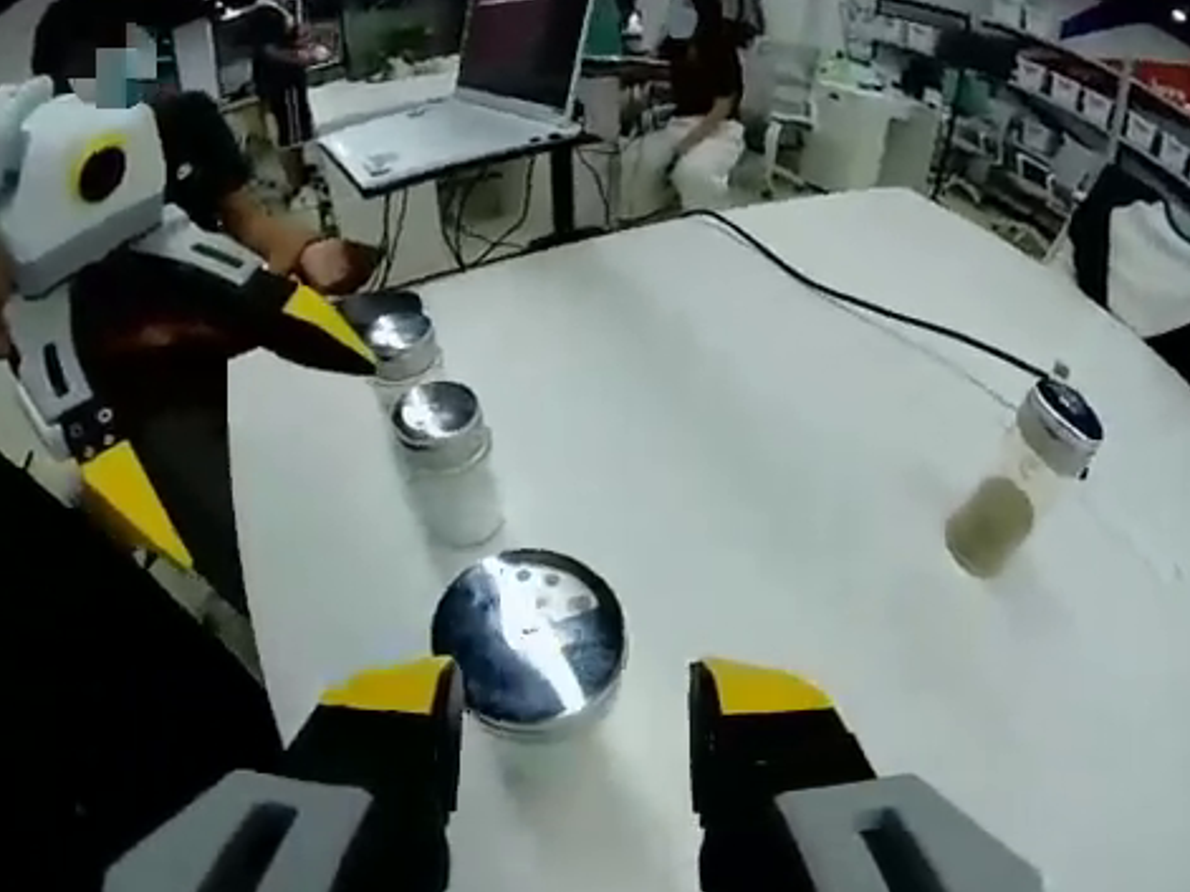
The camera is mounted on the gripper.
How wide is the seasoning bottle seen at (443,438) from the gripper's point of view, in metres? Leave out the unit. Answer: 0.041
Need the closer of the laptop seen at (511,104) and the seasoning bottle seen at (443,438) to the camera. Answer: seasoning bottle
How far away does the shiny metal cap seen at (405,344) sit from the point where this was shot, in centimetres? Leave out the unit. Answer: 28.9
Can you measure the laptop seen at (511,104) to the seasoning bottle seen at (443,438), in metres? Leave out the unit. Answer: 0.566
